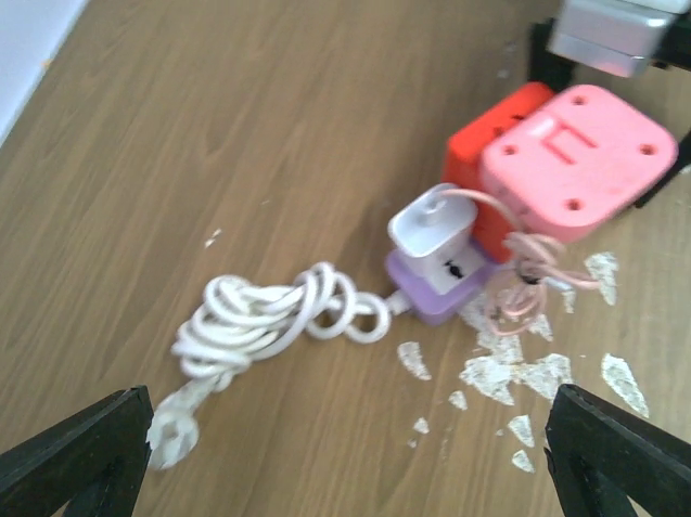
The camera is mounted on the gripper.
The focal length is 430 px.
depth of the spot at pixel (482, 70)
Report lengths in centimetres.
Roughly 33.2 centimetres.
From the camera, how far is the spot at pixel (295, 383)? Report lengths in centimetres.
Roughly 27.8 centimetres.
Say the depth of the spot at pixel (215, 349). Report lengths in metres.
Roughly 0.256 metres.
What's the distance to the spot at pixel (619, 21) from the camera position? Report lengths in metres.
Roughly 0.174 metres.
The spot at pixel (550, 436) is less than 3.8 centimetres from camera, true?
No.
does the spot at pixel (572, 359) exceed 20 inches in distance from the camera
No.
